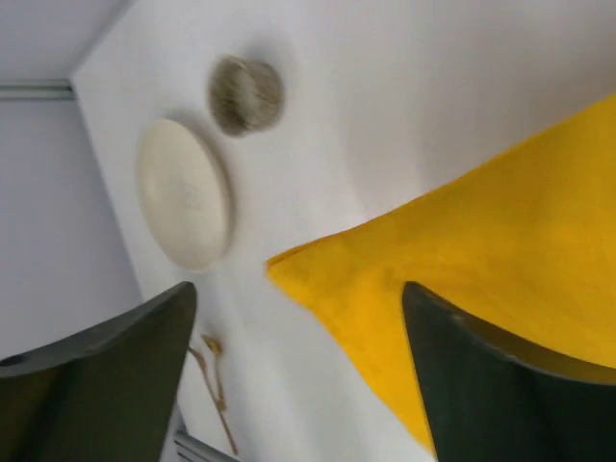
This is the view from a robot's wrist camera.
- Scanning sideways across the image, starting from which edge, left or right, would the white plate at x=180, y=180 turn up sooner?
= left
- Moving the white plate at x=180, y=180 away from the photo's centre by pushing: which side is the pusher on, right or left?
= right
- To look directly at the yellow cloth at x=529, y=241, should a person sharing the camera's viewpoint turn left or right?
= right
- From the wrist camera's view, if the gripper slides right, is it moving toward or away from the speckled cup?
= away from
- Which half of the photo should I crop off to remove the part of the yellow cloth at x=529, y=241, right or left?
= right
